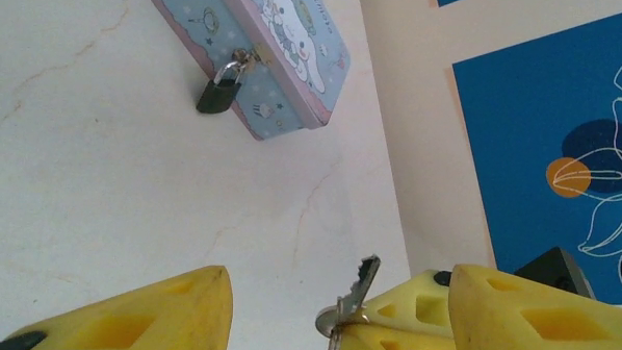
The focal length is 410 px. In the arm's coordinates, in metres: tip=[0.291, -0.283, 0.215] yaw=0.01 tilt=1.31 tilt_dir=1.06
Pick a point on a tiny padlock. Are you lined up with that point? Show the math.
Tiny padlock: at (216, 96)
Where the gripper would land if it went straight down: left of the picture
Error right in the picture ≈ 0.101 m
Error up in the picture ≈ 0.180 m
Picture right, in the arm's axes = (cos(yaw), sin(yaw)) = (cos(0.01), sin(0.01)) = (1.000, 0.010)
Picture up, in the arm's axes = (-sin(yaw), cos(yaw)) = (-0.010, 1.000)
Move = error right · picture right + error up · picture up = 0.101 · (1.000, 0.010) + 0.180 · (-0.010, 1.000) = (0.099, 0.181) m
New position = tip + move = (0.291, -0.283) + (0.099, 0.181) = (0.390, -0.102) m
Length of the move = √(0.099² + 0.181²) = 0.206 m
Lined up (within 0.02 m)? 0.206 ≥ 0.02, so no
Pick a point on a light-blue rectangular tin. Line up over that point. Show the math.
Light-blue rectangular tin: at (282, 9)
Where the gripper would land if it went straight down: left of the picture
Error right in the picture ≈ 0.106 m
Error up in the picture ≈ 0.254 m
Picture right, in the arm's axes = (cos(yaw), sin(yaw)) = (cos(0.01), sin(0.01)) = (1.000, 0.010)
Picture up, in the arm's axes = (-sin(yaw), cos(yaw)) = (-0.010, 1.000)
Move = error right · picture right + error up · picture up = 0.106 · (1.000, 0.010) + 0.254 · (-0.010, 1.000) = (0.103, 0.255) m
New position = tip + move = (0.291, -0.283) + (0.103, 0.255) = (0.394, -0.028) m
Length of the move = √(0.103² + 0.255²) = 0.275 m
Already lined up (within 0.02 m)? 0.275 ≥ 0.02, so no
